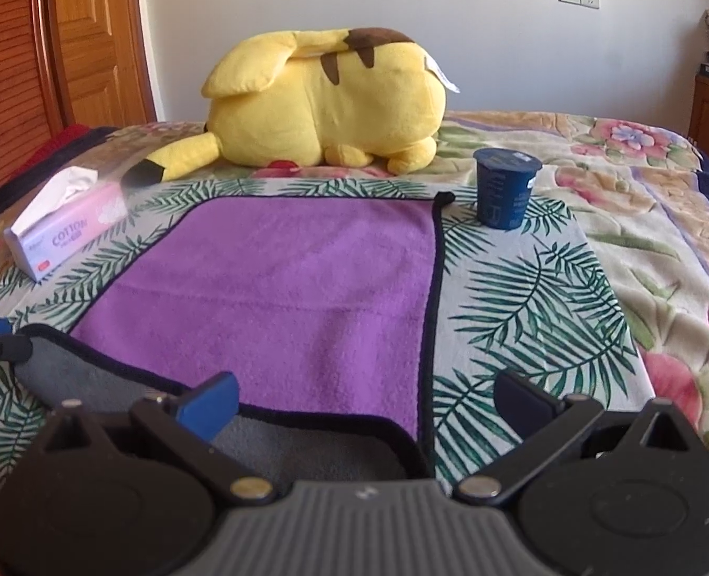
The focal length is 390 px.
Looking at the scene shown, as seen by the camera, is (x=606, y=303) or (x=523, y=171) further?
(x=523, y=171)

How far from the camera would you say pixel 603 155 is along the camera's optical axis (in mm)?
578

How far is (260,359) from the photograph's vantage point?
232mm

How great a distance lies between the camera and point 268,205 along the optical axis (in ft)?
1.341

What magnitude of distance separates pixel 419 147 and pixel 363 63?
0.149 m

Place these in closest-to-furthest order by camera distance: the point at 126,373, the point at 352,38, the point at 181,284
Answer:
the point at 126,373 < the point at 181,284 < the point at 352,38

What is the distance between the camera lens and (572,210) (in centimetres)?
41.9

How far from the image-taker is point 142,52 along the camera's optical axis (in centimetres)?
138.8

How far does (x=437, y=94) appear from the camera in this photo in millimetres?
487

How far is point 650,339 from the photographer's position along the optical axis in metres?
0.250

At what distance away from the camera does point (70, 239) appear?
0.354 m

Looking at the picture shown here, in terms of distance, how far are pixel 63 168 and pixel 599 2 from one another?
1742mm

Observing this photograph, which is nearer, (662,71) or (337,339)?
(337,339)

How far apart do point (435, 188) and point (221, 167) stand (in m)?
0.342

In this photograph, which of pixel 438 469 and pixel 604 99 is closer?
pixel 438 469

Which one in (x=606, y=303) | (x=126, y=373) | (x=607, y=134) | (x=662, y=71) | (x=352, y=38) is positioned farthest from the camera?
(x=662, y=71)

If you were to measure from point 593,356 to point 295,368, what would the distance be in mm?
191

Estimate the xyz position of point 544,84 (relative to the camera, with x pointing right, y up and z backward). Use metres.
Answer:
(0.717, 0.775, -1.204)

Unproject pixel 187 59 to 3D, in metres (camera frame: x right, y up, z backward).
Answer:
(-0.780, 1.048, -1.448)

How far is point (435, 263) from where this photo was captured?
304 mm

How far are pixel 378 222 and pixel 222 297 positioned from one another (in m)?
0.162

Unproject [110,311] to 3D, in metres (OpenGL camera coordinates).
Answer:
(-0.199, -0.019, -0.272)
